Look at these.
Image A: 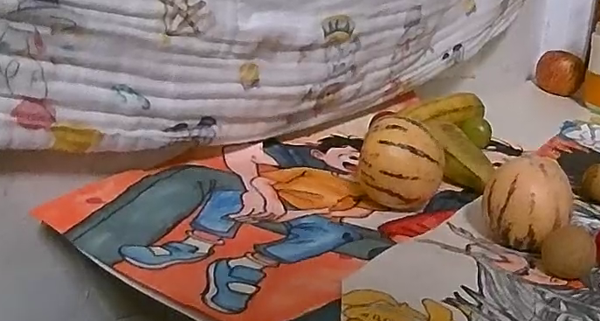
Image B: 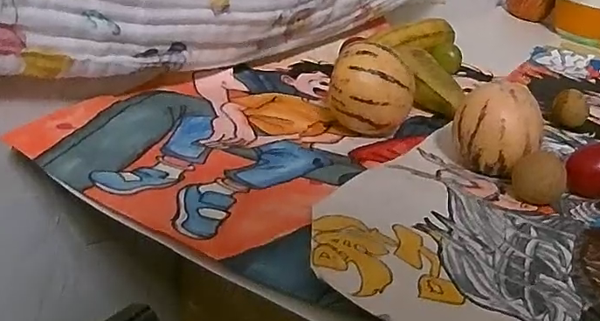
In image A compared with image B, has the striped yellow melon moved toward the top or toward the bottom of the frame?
toward the bottom
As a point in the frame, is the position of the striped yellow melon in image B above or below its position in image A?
above
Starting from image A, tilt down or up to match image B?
down
